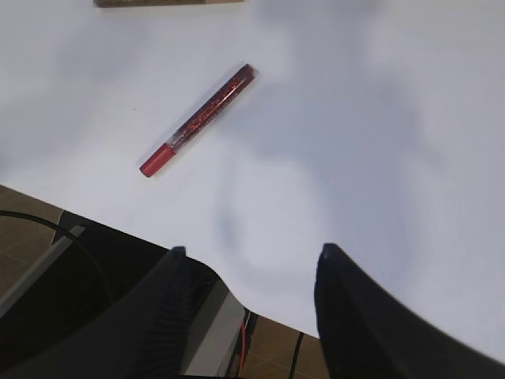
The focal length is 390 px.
Q1. How far left or right should I steer the arm to line up with the red glue pen at (202, 119) in millimetres? Roughly is fine.
A1. Left: 37 millimeters.

Q2. What distance separates the red glue pen at (202, 119) from the camera in millimetres? Roughly is fine.
A2. 331 millimeters.

